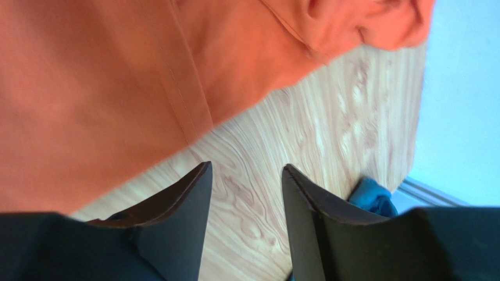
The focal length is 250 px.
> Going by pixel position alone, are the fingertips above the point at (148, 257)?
yes
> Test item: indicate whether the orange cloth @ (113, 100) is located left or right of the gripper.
left
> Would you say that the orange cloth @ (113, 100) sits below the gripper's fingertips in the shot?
no
